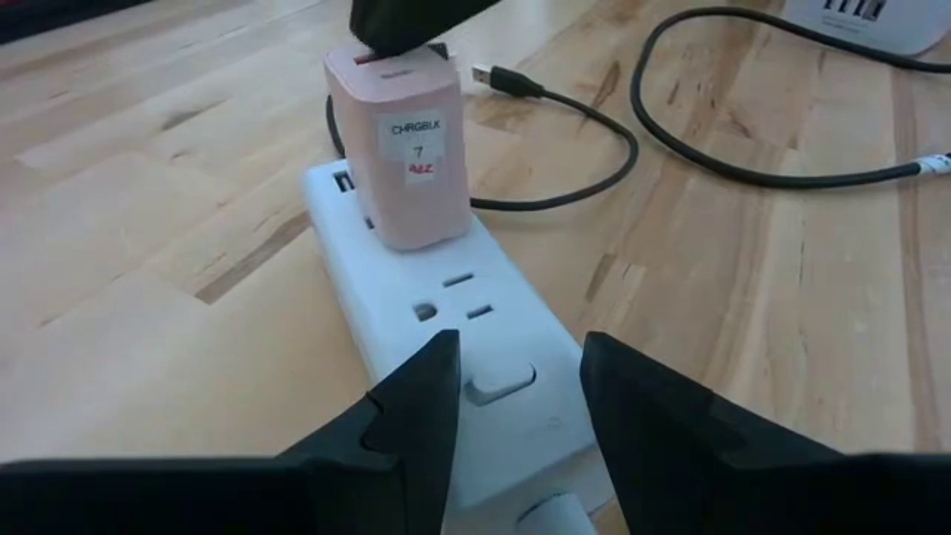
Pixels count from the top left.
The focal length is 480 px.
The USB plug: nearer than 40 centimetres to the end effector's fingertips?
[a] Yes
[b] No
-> [a]
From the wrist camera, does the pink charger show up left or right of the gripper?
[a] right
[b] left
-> [b]
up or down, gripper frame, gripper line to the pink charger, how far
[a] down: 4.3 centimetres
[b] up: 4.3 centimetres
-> [b]
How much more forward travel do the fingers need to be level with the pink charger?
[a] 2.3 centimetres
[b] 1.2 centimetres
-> [a]
